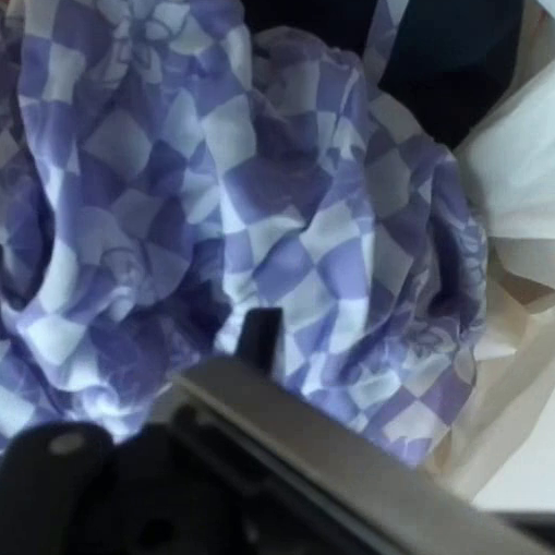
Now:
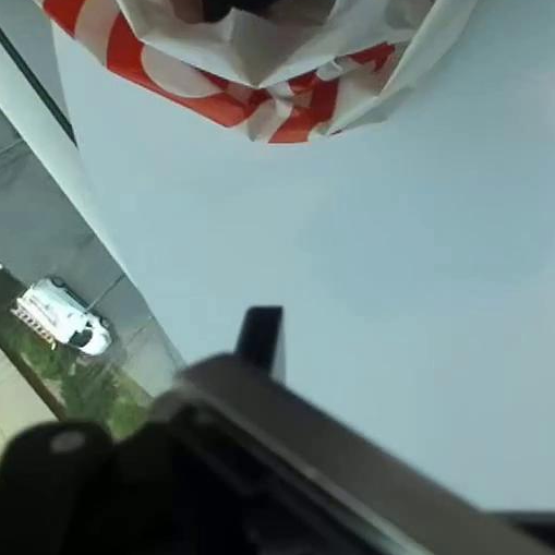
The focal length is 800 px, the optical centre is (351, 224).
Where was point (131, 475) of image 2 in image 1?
on the gripper
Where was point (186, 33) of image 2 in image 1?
hidden
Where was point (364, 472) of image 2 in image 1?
on the gripper
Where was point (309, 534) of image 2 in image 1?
on the gripper
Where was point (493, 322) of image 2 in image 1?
out of view
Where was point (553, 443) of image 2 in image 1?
out of view
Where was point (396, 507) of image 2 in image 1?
on the gripper
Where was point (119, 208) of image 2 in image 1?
out of view
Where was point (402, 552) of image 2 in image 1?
on the gripper
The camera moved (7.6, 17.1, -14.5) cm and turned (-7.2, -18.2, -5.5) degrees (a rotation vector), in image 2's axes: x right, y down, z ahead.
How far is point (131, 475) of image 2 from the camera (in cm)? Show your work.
Match in image 1: it moves with the camera, so can't triangulate
Depth ≈ 10.7 cm
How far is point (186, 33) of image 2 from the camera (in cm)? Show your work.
Match in image 1: hidden, so can't triangulate
Depth ≈ 47.0 cm
